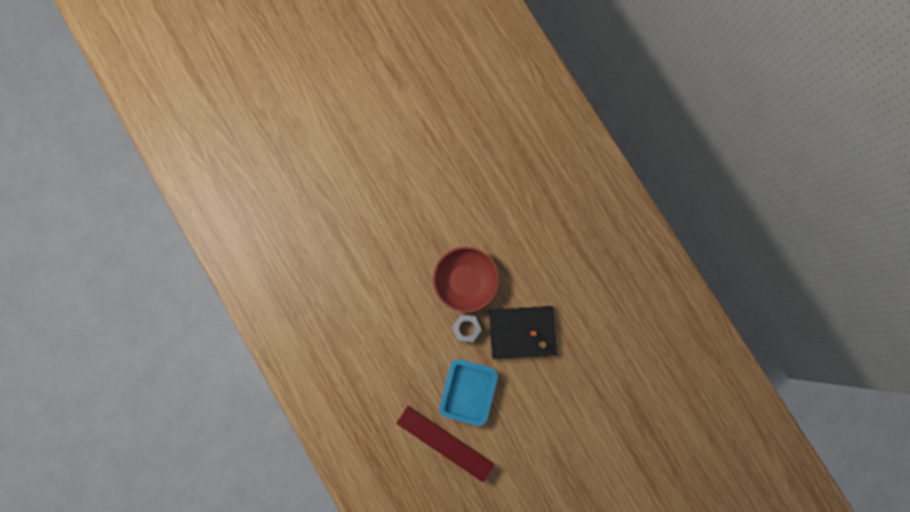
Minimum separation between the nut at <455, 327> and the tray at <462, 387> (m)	0.02
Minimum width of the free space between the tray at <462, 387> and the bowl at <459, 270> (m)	0.06
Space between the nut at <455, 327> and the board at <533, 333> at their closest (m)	0.01
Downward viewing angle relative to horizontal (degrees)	83
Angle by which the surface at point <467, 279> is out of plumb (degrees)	90
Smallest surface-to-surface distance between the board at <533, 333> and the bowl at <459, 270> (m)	0.01
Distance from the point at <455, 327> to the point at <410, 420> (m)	0.13
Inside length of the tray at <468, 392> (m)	0.06
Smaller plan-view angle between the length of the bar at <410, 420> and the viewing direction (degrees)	56
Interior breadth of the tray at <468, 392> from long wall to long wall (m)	0.05
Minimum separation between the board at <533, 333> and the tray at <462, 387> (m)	0.01
